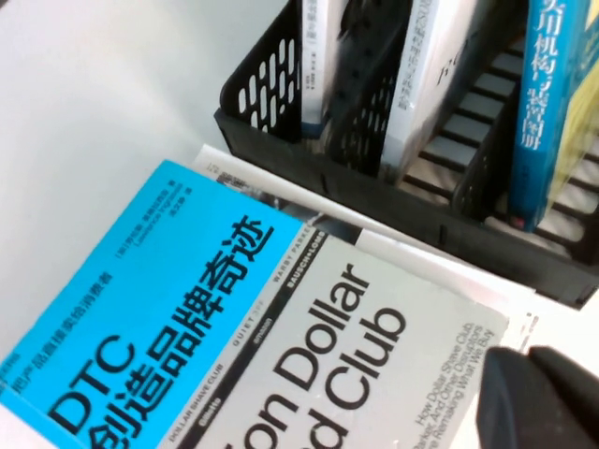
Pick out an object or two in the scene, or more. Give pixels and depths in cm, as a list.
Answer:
- cyan-and-grey book (235, 310): 31.9 cm

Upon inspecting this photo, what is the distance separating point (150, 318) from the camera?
1.063 ft

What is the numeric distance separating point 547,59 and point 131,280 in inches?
9.84

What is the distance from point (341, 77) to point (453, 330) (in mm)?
182

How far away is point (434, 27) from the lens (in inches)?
10.27

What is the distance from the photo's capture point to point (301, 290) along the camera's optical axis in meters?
0.317

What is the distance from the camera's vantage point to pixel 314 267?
12.66 inches

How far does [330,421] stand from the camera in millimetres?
283

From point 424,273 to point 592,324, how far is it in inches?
3.72

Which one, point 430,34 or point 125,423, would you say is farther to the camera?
point 125,423

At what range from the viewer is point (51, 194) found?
47.8 centimetres

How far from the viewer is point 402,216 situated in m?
0.343

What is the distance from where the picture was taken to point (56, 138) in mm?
506

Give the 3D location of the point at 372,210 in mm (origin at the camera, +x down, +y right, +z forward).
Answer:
(-17, 48, 358)

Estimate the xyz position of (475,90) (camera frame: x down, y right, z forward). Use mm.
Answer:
(-119, 145, 463)

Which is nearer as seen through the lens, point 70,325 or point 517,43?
point 70,325

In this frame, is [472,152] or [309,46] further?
[472,152]

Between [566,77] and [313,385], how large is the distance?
0.196m
